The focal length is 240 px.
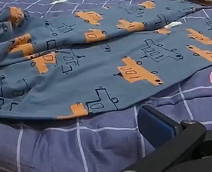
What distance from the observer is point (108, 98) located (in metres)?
0.301

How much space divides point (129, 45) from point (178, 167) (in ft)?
1.202

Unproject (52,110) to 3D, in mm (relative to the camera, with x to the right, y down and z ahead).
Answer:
(-60, 29, 273)

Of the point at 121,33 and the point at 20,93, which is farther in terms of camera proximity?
the point at 121,33

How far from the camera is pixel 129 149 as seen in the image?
0.243 meters

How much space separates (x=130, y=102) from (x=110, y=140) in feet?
0.212

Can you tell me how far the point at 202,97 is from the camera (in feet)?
0.961

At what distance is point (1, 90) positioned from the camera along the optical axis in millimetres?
292

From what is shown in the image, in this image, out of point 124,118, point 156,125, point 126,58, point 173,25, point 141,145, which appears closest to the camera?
point 156,125

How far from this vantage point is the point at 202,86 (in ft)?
0.999

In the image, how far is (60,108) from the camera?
27.9 centimetres

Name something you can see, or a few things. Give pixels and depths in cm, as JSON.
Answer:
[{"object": "pants", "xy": [88, 59], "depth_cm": 38.4}, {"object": "bed", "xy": [121, 137], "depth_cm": 24.9}]

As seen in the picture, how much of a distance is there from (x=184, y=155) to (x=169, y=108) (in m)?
0.207

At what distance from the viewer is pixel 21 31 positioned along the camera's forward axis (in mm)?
423

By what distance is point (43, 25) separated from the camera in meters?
0.492

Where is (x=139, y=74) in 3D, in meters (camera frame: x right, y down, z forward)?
(0.048, -0.016, 0.346)

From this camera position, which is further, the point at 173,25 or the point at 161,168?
the point at 173,25

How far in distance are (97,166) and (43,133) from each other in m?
0.069
